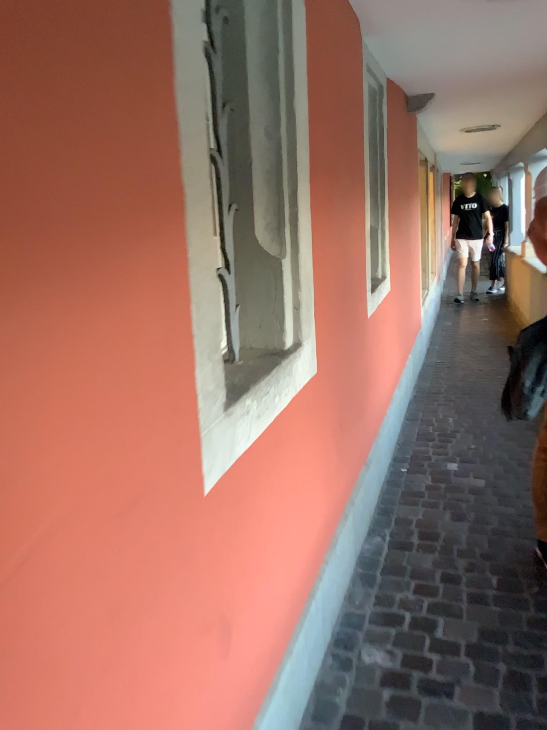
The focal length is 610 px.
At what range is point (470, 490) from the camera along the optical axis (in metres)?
2.92

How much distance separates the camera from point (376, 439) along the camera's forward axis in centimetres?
306

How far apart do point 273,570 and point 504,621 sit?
951 mm

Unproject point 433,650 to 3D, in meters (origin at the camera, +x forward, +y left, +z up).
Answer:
(1.88, -0.50, -0.91)

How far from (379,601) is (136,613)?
58.2 inches

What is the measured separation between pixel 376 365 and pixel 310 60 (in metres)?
1.67

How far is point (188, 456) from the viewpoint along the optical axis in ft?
3.39

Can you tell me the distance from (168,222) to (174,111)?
0.17m

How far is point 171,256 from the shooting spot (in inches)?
37.0

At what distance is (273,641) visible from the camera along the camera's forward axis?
1.50 m

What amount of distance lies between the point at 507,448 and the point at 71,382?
125 inches

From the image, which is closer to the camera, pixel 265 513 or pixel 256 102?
pixel 265 513

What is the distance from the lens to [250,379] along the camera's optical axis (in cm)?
144

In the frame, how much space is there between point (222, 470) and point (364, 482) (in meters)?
1.67

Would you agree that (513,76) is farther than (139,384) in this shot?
Yes

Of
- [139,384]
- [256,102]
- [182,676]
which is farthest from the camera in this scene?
[256,102]

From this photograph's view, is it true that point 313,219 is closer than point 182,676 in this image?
No

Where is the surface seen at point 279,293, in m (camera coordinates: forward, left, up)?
(1.67, -0.02, 0.17)

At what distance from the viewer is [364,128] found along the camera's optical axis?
310 centimetres

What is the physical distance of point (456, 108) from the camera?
4242 mm

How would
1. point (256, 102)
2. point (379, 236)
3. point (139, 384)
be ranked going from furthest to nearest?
point (379, 236) > point (256, 102) > point (139, 384)

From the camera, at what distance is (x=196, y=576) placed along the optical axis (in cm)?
107

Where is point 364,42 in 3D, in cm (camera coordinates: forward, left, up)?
(264, -40, 137)
